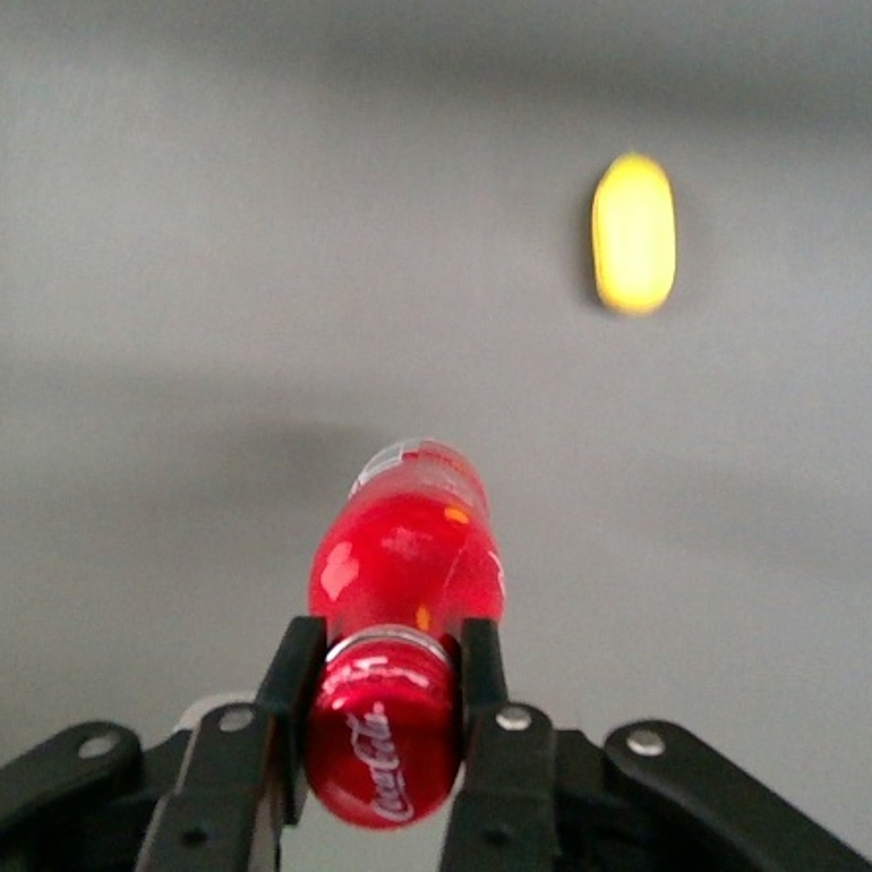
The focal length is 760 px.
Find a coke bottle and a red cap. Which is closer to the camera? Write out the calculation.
Coke bottle: at (406, 565), depth ≈ 16.9 cm
Red cap: at (384, 725), depth ≈ 12.1 cm
Compare the depths: 12.1 < 16.9
Closer: red cap
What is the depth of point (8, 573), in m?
0.54
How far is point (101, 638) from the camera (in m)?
0.54
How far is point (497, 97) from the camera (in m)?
0.46
